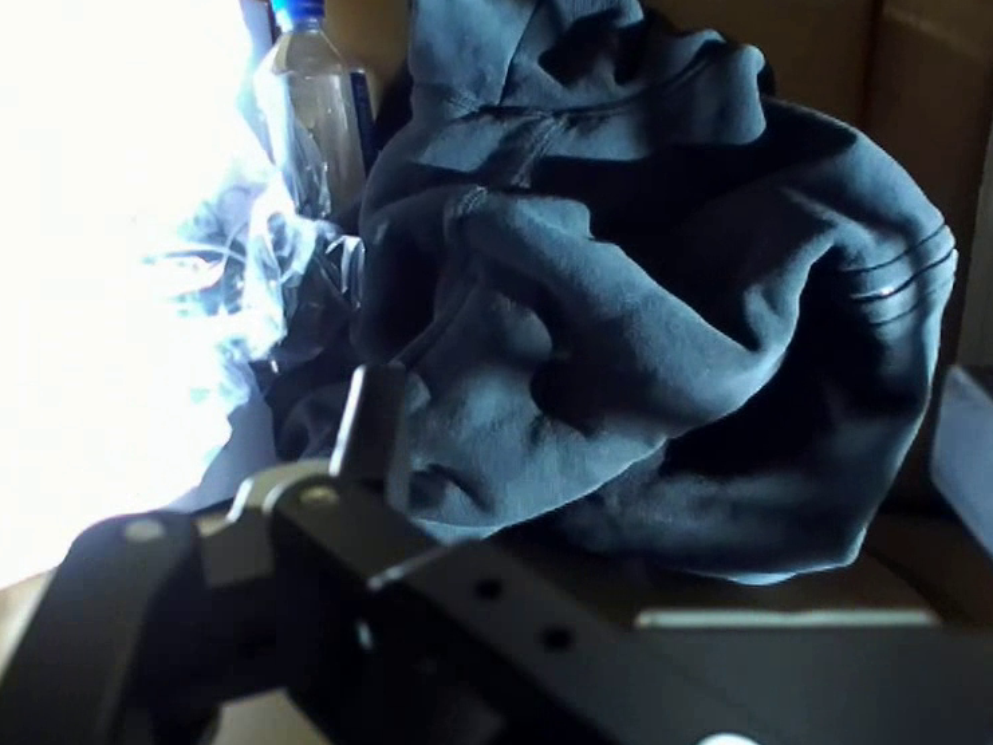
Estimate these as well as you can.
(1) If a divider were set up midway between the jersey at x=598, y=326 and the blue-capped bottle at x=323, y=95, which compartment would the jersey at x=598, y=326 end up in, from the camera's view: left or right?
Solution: right
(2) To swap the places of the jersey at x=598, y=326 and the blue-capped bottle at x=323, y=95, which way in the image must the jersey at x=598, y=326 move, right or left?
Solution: left
